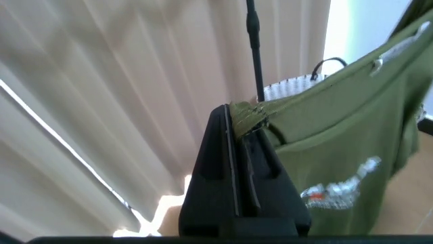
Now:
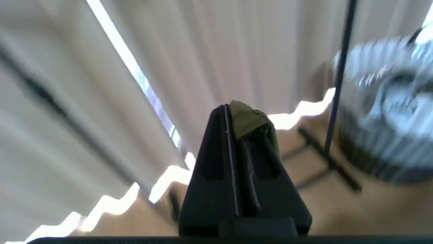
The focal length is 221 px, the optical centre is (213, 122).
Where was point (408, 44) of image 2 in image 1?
[313, 75]
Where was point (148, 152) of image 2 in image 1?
[91, 220]
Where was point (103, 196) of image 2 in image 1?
out of view
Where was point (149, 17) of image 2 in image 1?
[67, 84]
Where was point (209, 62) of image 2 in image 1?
[142, 116]
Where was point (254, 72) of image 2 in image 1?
[190, 116]
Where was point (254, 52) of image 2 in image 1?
[185, 99]
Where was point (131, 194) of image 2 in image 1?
out of view
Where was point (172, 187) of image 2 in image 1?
out of view
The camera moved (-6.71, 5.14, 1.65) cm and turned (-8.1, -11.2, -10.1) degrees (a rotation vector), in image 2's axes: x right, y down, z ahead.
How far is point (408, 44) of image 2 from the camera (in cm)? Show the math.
In image 1: (313, 75)
Lens distortion: too large to triangulate
Depth by eye ≈ 75.9 cm
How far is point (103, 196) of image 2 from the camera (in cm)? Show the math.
In image 1: out of view, so can't triangulate
Depth by eye ≈ 108.9 cm
